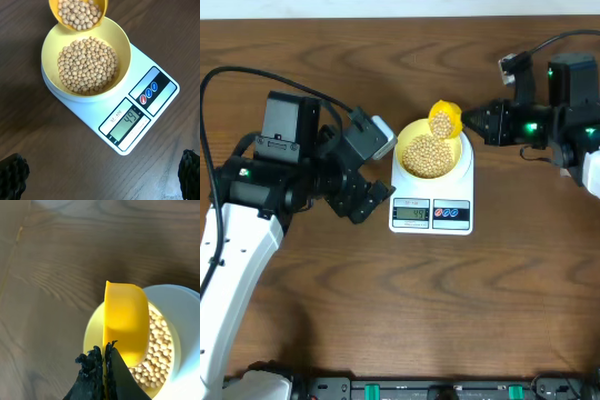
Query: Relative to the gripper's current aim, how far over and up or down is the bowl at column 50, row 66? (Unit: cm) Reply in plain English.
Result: Shift 7.5 centimetres to the left and 0.4 centimetres up.
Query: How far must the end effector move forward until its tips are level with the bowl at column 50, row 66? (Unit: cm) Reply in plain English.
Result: 17.5 centimetres ahead.
